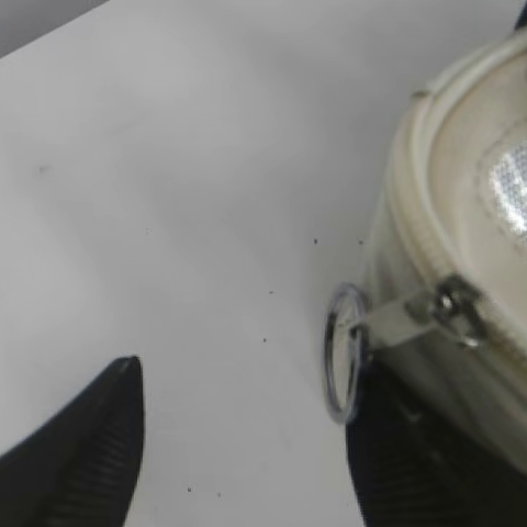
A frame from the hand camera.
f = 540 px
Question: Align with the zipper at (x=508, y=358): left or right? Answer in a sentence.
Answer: Horizontally, the zipper at (x=508, y=358) is offset from the gripper to the right.

